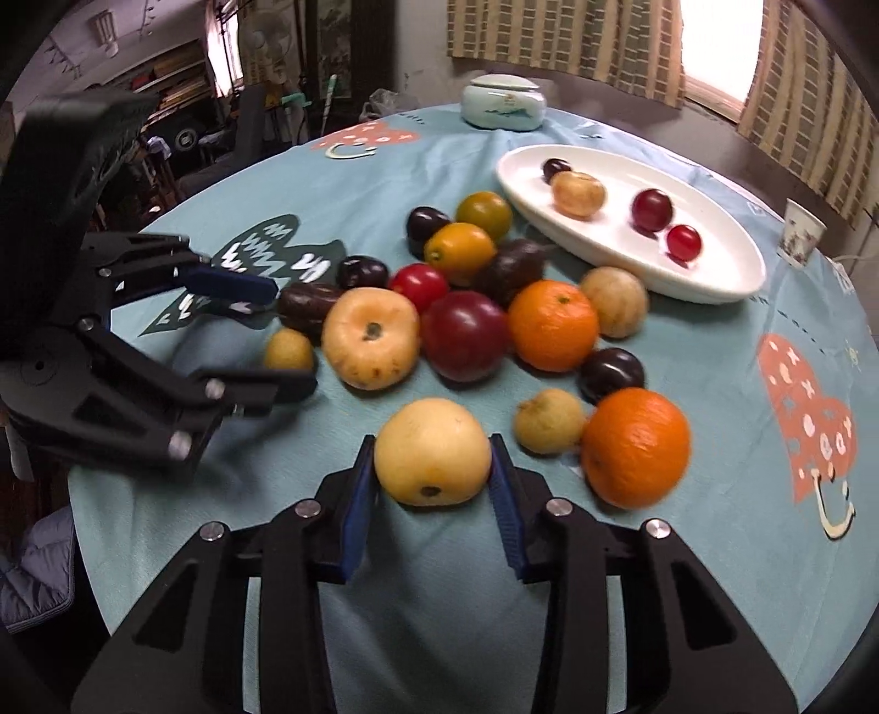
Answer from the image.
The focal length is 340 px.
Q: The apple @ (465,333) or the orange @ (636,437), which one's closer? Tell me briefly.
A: The orange.
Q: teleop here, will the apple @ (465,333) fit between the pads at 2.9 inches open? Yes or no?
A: yes
